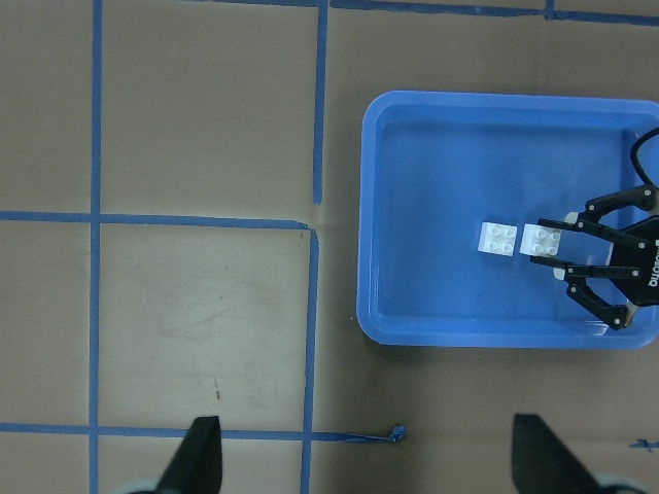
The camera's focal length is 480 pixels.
Estimate the camera's range to pixel <388, 359>. Use a full sentence. Answer: The estimated depth of pixel <388, 359> from the camera is 54.3 cm.
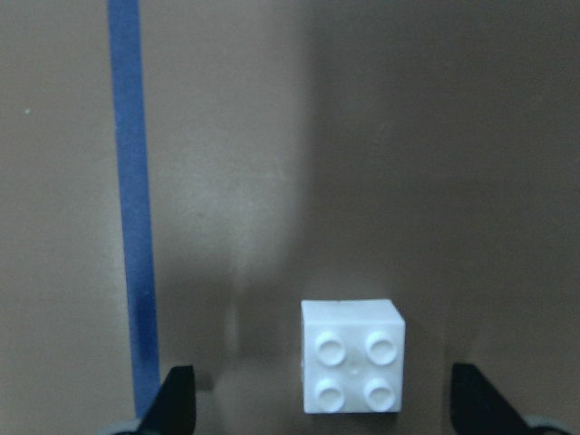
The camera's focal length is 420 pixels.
Estimate the camera's range to pixel <424, 115>. Use a full sentence. Answer: The estimated depth of pixel <424, 115> from the camera is 14.5 cm.
